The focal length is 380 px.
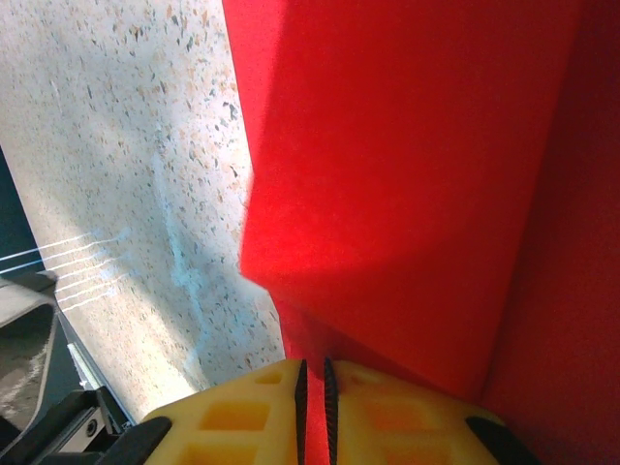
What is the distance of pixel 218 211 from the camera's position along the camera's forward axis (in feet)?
0.364

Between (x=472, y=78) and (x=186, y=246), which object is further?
(x=186, y=246)

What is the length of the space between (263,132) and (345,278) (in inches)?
1.46

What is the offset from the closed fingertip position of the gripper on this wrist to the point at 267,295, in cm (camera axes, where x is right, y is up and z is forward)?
(-1.3, 1.8, 1.3)

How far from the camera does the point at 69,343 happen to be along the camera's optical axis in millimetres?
595

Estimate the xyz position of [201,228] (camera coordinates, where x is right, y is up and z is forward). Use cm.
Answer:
(-3.6, 0.3, 12.3)

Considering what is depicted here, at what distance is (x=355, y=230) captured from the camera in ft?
0.242

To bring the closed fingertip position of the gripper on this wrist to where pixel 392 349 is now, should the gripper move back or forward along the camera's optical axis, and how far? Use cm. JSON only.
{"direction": "back", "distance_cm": 1.7}

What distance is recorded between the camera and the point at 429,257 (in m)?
0.064

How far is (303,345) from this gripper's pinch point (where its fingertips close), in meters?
0.009

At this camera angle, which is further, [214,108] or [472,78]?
[214,108]

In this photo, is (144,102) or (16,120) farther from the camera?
(16,120)

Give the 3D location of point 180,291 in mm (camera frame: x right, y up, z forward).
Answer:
(-54, -22, 155)

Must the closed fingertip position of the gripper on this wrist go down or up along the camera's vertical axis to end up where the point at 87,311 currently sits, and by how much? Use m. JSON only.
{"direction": "down", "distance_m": 0.037}

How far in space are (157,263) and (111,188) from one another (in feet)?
0.152

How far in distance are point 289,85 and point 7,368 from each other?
3.47 inches

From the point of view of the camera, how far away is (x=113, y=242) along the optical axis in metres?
0.208

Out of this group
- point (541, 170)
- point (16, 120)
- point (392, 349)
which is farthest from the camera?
point (16, 120)

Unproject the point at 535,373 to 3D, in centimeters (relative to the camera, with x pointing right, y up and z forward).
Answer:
(3.4, -2.1, 5.7)

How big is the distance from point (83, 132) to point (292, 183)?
0.505 ft

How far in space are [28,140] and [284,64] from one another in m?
0.323

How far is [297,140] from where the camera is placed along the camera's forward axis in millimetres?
78

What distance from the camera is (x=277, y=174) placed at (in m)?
0.086

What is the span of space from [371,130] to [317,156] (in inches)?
0.55

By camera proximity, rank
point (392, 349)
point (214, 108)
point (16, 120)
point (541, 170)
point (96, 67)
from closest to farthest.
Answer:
1. point (541, 170)
2. point (392, 349)
3. point (214, 108)
4. point (96, 67)
5. point (16, 120)

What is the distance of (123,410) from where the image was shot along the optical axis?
1.290 ft

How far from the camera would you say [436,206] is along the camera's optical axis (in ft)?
0.198
